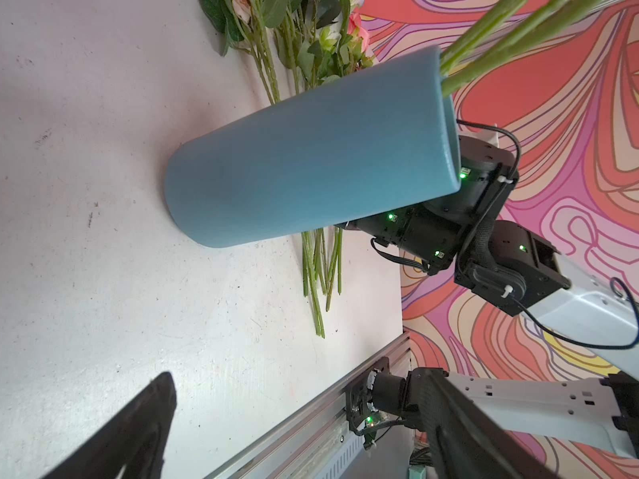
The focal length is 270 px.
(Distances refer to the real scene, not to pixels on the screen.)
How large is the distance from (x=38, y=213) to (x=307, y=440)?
0.383 m

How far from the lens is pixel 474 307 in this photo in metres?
0.727

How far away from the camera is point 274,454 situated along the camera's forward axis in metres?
0.314

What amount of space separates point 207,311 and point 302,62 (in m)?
0.344

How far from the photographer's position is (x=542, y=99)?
68.8 centimetres

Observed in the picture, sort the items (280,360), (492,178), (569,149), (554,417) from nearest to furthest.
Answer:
1. (492,178)
2. (280,360)
3. (554,417)
4. (569,149)

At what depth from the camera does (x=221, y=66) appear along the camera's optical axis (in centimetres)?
28.5

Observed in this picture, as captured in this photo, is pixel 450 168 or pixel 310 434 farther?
pixel 310 434

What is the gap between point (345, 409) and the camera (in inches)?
18.34

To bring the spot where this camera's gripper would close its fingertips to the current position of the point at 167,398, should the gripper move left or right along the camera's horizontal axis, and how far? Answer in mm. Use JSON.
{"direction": "left", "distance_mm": 43}

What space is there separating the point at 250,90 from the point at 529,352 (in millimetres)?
782

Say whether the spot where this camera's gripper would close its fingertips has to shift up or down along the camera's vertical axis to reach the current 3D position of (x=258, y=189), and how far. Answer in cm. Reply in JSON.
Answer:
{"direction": "up", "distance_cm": 8.0}

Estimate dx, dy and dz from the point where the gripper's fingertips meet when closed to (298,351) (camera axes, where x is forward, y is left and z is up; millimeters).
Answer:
(272, 22, -94)

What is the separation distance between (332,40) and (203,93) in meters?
0.259

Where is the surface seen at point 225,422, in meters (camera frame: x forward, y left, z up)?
(0.262, 0.094, -0.170)

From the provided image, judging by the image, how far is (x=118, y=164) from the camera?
19.3 cm

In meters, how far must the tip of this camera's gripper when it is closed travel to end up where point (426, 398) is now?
0.044

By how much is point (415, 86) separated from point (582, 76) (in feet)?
2.681

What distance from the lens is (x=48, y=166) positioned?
159mm

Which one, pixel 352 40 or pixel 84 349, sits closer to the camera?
pixel 84 349

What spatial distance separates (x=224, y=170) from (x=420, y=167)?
124mm

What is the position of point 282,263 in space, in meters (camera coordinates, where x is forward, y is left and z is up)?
(0.351, 0.049, -0.029)

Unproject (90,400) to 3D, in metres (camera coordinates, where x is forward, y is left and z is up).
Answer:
(0.171, 0.156, -0.102)

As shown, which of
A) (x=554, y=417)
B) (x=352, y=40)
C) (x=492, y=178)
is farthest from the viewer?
(x=352, y=40)

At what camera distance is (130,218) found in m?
0.198

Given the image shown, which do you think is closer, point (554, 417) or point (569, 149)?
point (554, 417)

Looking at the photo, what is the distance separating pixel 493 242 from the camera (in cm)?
30.0
